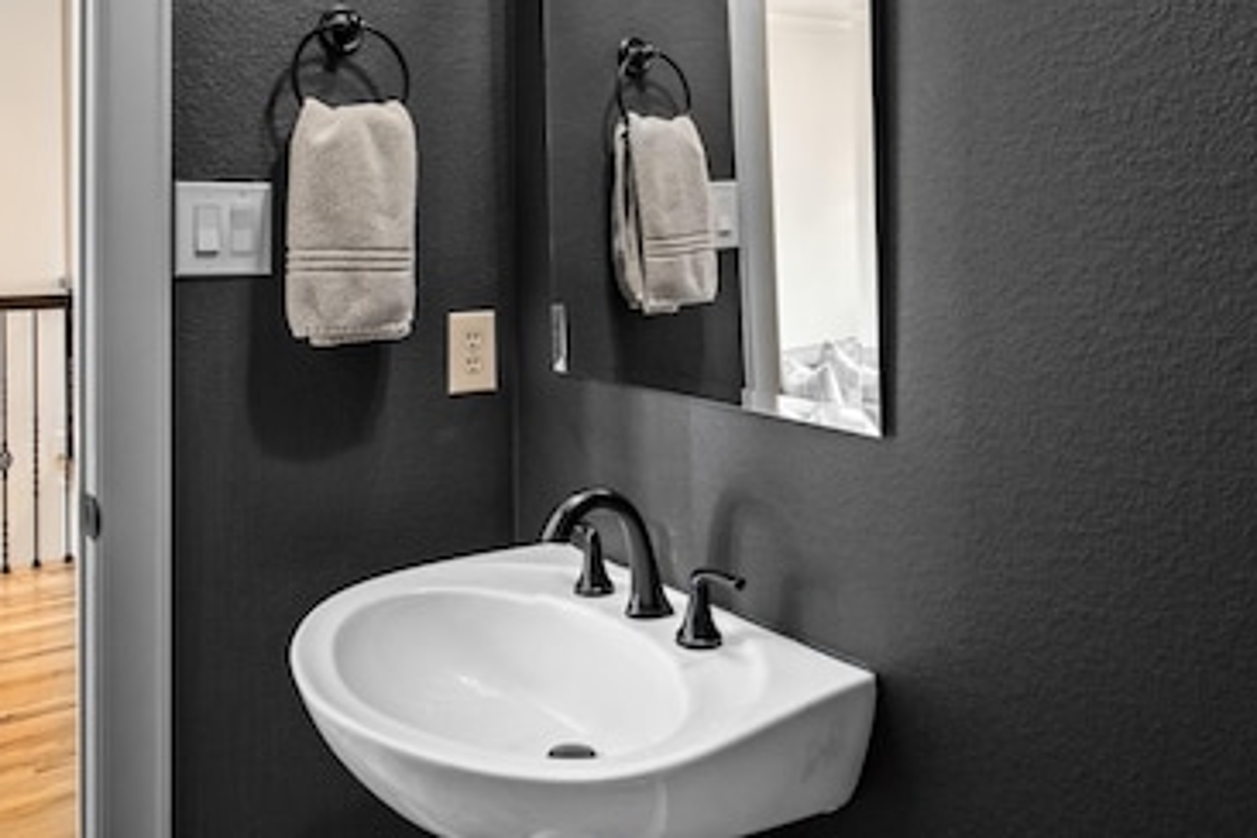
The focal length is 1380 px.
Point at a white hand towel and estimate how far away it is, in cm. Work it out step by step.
Location: (352, 224)
Endpoints: (348, 341), (355, 104)
Span in pixels = √((355 - 348)² + (341 - 104)²) = 237 px
Actual span ≈ 29.9 cm
Distance from the camera = focal length × actual span / span in pixels = 1380 × 29.9 / 237 = 174.1 cm
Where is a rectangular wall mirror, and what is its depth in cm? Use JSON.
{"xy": [726, 1], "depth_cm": 163.8}
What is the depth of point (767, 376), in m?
1.556
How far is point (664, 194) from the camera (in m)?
1.737
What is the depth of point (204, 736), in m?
1.724
